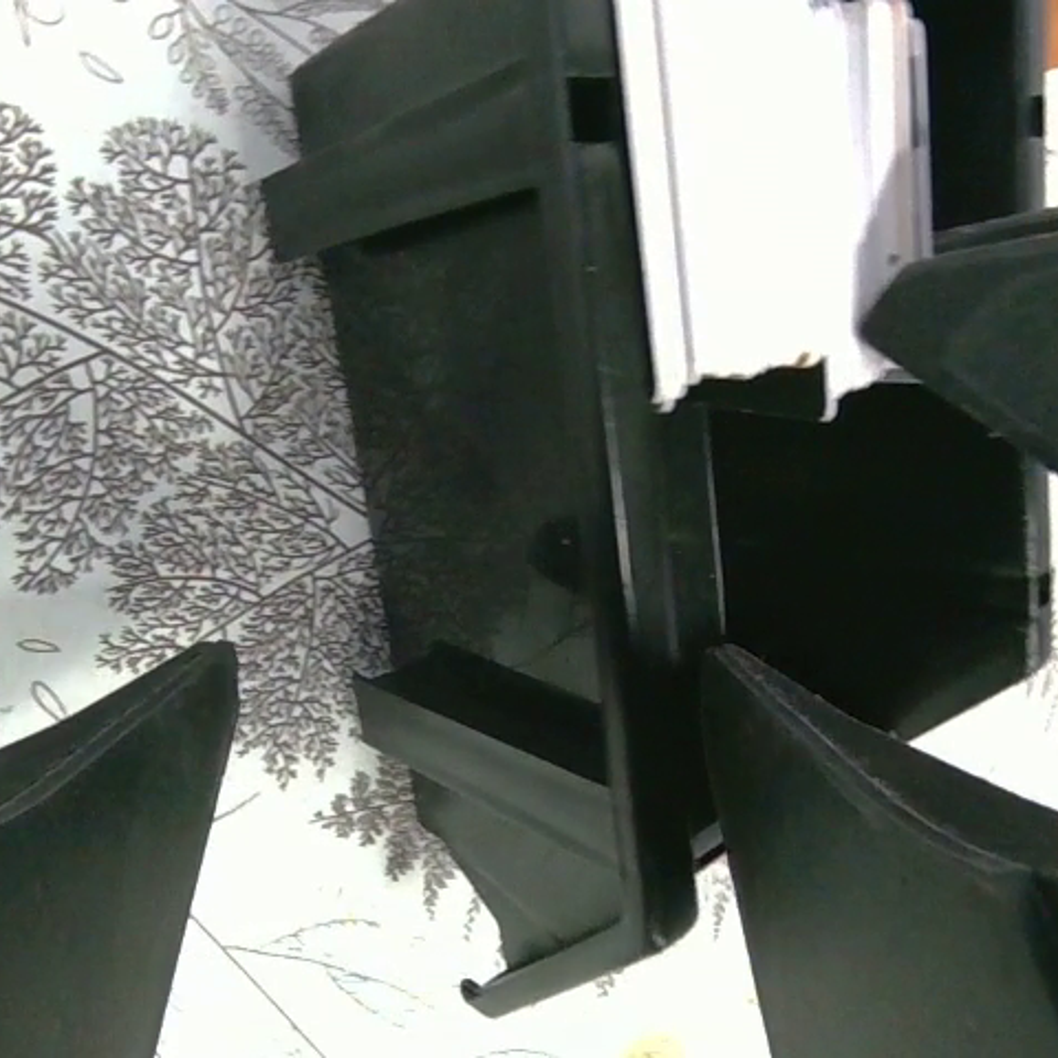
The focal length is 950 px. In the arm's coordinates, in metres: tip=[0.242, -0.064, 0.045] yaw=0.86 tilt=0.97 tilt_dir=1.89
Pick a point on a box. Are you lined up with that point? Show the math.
Box: pixel (492, 441)
Spot straight below the gripper: (469, 658)
Gap right in the picture ≈ -0.002 m
Gap up in the picture ≈ 0.034 m
Picture right, in the arm's axes = (cos(yaw), sin(yaw)) = (cos(0.86), sin(0.86)) = (0.652, 0.758)
Picture up, in the arm's axes = (-sin(yaw), cos(yaw)) = (-0.758, 0.652)
Move = gap right · picture right + gap up · picture up = -0.002 · (0.652, 0.758) + 0.034 · (-0.758, 0.652) = (-0.027, 0.021) m
Target = tip + move = (0.242, -0.064) + (-0.027, 0.021) = (0.215, -0.043) m
Distance to move = √((-0.027)² + 0.021²) = 0.034 m
Lined up (within 0.02 m)? 0.034 ≥ 0.02, so no
